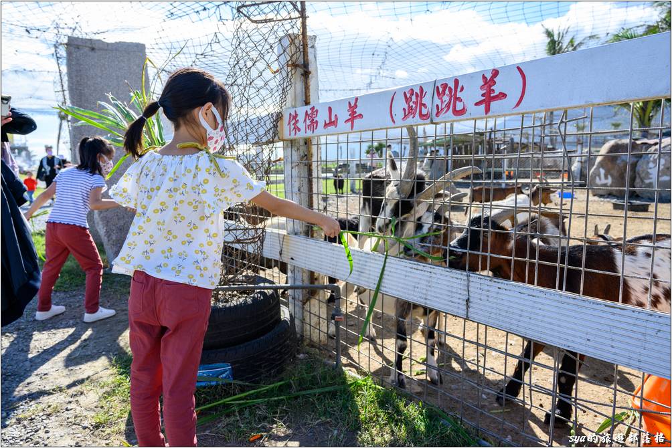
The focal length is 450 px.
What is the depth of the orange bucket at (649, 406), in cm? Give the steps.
Endpoints: (652, 375), (652, 446)
Actual size ≈ 33.4 cm
Size in the image = 446 - 375 = 71 px
Distance from the camera = focal length × actual size / size in the image = 450 × 33.4 / 71 = 211.7 cm
